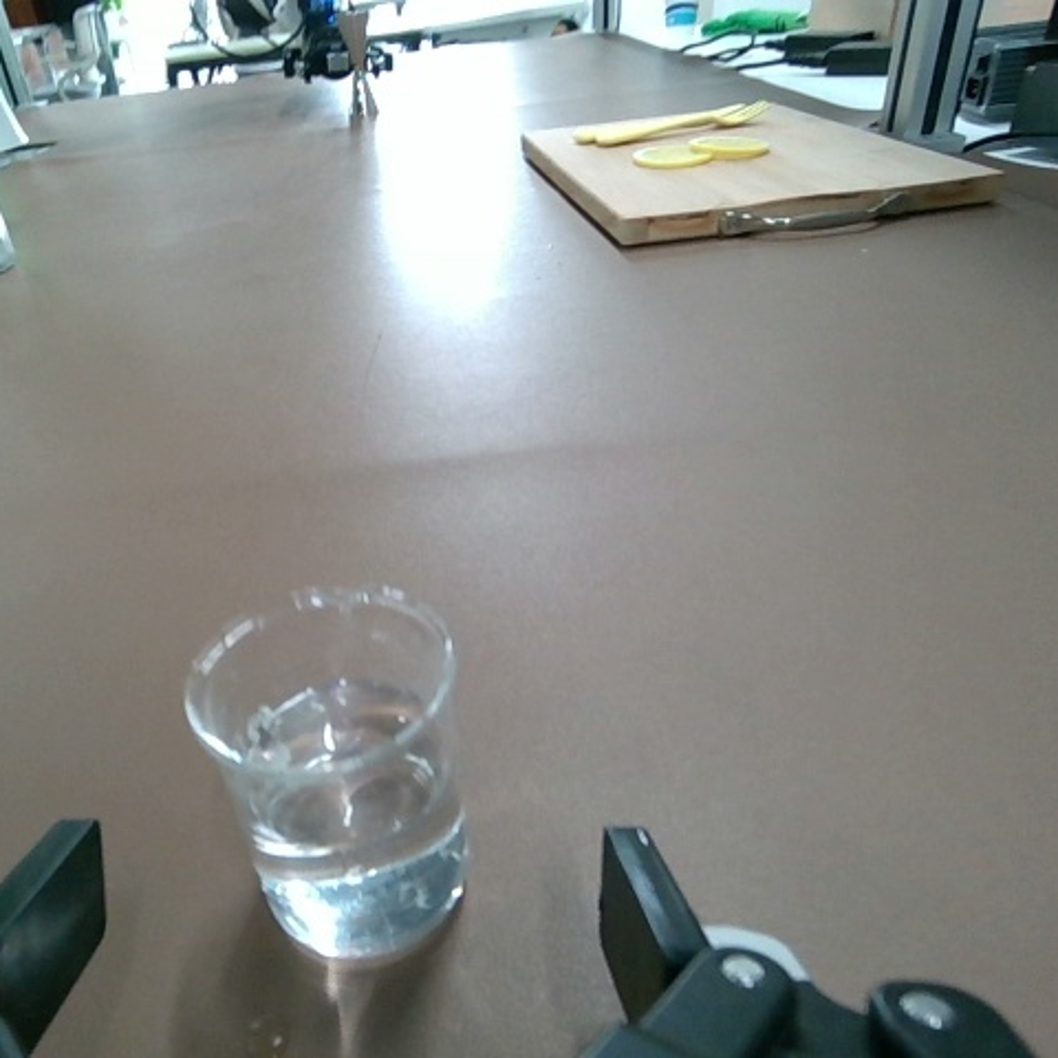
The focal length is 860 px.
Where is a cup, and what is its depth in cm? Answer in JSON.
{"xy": [318, 699], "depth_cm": 21.0}
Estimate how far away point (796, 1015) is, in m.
0.10
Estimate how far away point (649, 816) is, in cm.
19.0
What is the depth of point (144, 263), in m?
0.62
